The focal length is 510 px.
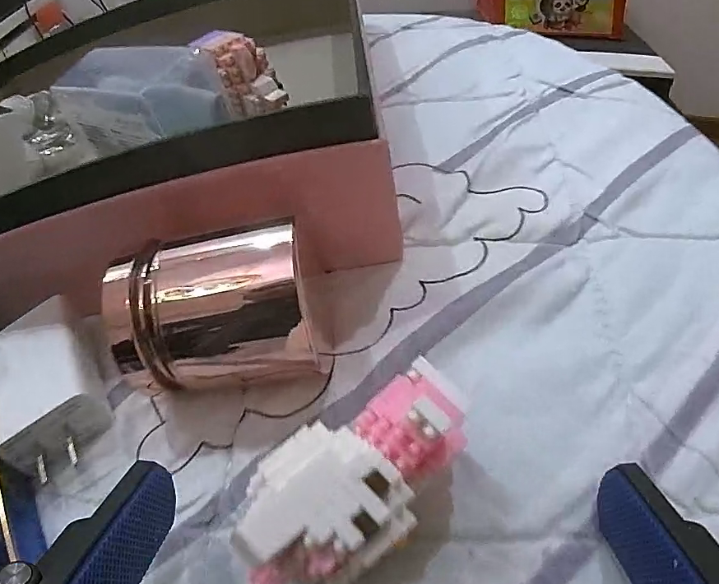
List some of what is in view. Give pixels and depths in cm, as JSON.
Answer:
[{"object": "pink box", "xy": [244, 206], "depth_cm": 14.2}]

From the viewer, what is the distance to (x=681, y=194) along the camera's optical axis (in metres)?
0.16

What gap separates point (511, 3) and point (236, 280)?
1.07m

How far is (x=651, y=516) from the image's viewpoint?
76 mm

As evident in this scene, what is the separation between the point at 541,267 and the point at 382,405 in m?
0.08

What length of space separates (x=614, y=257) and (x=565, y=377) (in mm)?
49

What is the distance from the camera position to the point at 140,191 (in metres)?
0.14

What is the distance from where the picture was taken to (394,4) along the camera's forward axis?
1121 mm

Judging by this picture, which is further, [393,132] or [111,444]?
[393,132]

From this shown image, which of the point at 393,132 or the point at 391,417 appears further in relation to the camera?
the point at 393,132

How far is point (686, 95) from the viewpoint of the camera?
121.9 centimetres

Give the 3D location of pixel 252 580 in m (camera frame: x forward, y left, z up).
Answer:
(0.087, 0.022, -0.056)

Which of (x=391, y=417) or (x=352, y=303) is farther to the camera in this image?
(x=352, y=303)

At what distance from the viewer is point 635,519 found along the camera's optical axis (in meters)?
0.08

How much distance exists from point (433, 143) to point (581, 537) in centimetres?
15.7

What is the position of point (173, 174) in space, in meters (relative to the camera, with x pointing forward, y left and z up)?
(0.134, 0.052, 0.033)

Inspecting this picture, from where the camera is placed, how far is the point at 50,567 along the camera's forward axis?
0.06 meters

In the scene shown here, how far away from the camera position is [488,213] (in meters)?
0.17
